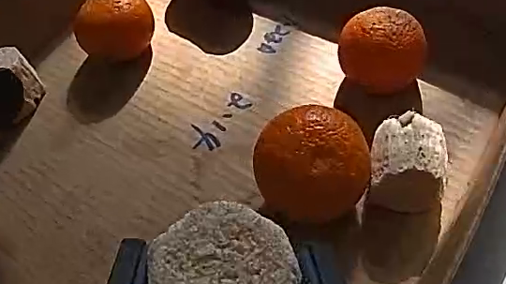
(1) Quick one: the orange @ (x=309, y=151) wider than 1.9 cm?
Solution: yes
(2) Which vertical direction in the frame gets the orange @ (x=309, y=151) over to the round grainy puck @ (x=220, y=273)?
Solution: down
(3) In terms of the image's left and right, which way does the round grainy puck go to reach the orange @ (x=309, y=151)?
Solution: right
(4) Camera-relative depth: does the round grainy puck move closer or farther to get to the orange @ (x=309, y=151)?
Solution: farther
